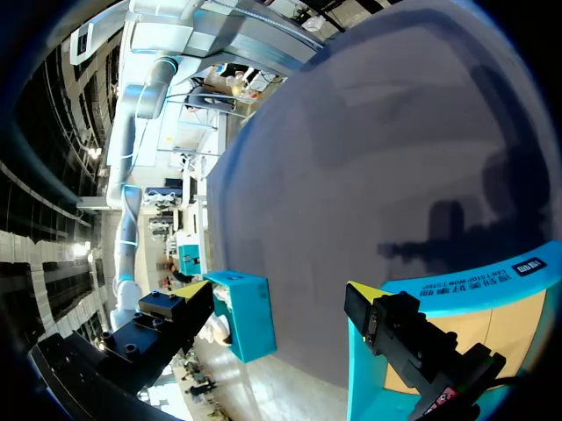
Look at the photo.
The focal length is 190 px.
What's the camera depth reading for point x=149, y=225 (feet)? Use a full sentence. From the lens, point x=149, y=225 is about 17.1 feet away.
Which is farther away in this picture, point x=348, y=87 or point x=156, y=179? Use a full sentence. Checking point x=348, y=87 against point x=156, y=179, the farther from the camera turns out to be point x=156, y=179.
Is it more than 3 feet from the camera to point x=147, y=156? yes
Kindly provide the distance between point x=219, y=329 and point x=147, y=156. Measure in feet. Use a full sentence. From point x=219, y=329 to point x=147, y=156 it is 6.7 feet.
